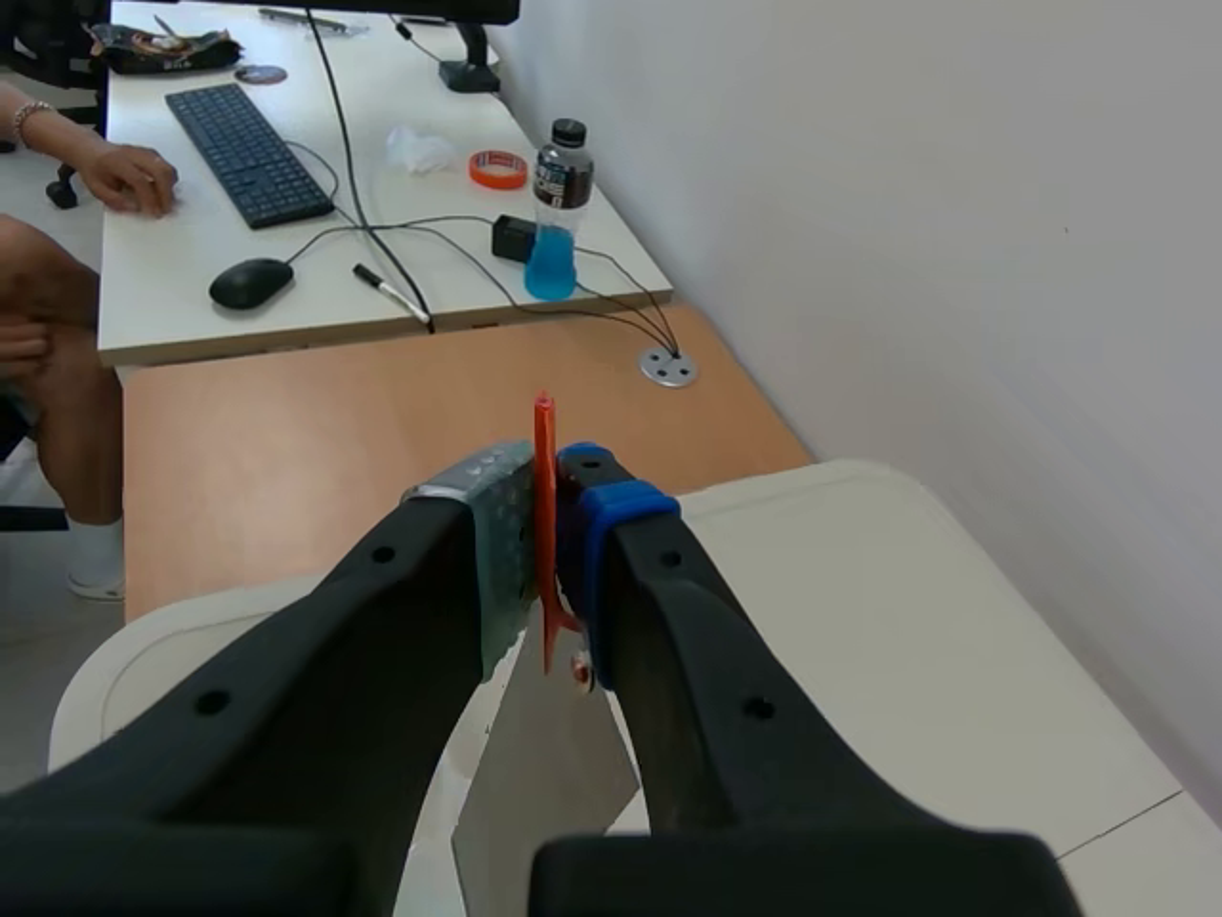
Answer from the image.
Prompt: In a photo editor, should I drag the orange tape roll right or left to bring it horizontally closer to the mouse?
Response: Left

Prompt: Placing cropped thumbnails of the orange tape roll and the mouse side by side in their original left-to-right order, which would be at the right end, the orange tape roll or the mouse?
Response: The orange tape roll

